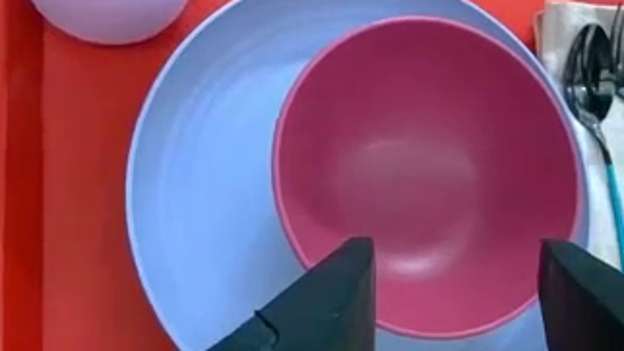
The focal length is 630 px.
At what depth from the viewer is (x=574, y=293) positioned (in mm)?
83

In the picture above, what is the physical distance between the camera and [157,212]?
326 millimetres

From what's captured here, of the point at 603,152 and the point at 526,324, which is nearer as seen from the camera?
the point at 526,324

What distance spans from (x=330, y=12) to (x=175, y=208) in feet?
0.449

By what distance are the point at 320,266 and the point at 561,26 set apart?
1.160ft

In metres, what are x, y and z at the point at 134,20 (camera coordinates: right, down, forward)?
(-0.087, -0.078, 0.328)

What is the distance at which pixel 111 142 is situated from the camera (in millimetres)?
350

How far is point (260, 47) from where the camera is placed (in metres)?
0.355

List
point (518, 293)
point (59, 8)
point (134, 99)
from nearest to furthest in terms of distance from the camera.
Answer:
1. point (518, 293)
2. point (59, 8)
3. point (134, 99)

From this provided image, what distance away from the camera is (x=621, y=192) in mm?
384

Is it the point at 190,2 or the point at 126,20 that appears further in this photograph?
the point at 190,2

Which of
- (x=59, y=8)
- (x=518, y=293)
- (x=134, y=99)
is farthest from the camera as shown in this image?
(x=134, y=99)

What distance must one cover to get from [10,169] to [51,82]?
5.5 cm

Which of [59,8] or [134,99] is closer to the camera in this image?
[59,8]

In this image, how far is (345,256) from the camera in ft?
0.322

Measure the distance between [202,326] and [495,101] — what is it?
0.613 ft

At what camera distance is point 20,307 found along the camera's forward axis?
31.8 centimetres

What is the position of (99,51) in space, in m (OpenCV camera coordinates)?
(-0.113, -0.067, 0.359)

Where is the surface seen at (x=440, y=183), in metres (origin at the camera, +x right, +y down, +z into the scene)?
(0.074, 0.004, 0.351)

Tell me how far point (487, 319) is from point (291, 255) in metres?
0.113

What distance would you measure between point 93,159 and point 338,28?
0.491ft

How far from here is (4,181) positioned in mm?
321

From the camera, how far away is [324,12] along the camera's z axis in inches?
14.05
